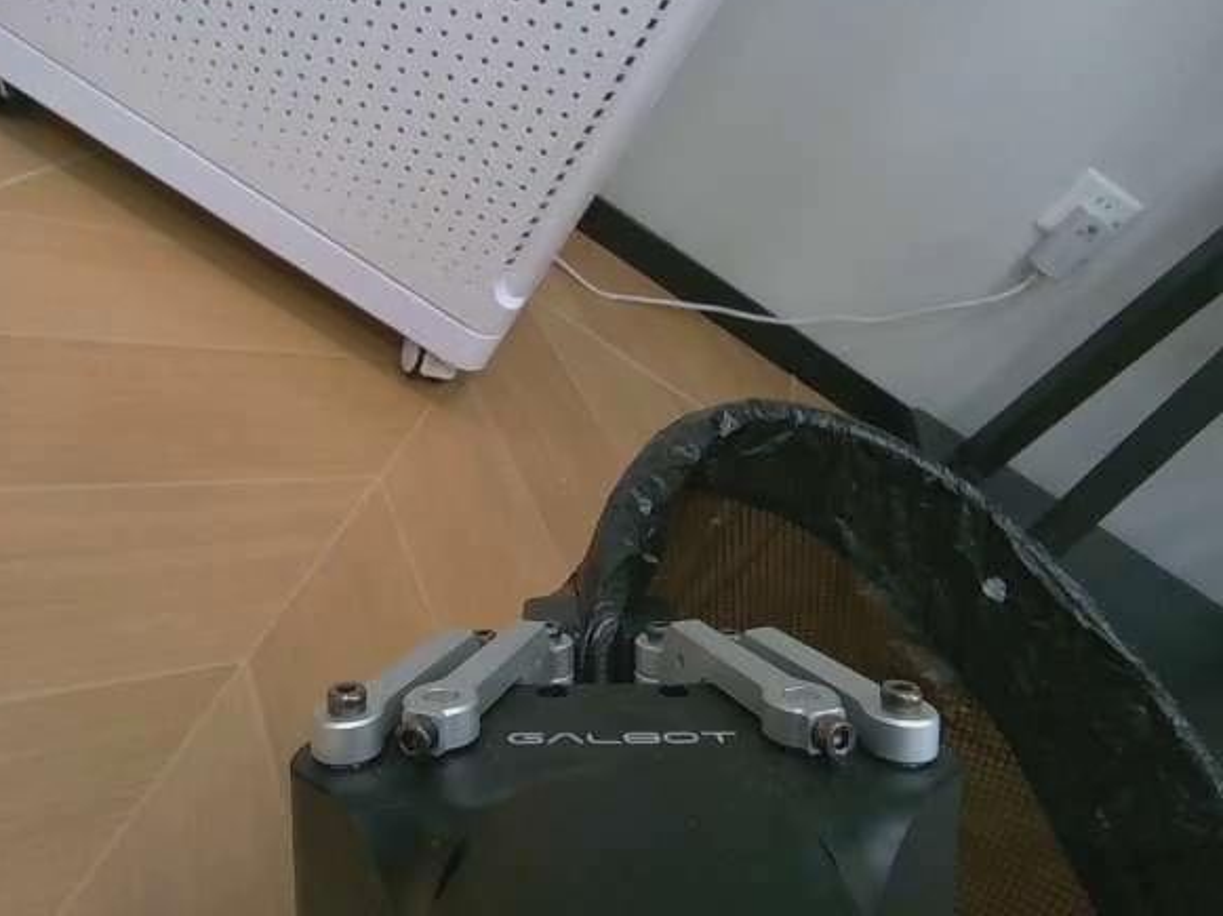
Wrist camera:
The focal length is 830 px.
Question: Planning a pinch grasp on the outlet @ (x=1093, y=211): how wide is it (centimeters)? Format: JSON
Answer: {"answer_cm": 7.6}

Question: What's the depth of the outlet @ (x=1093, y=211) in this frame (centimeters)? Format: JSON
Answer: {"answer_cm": 100.5}

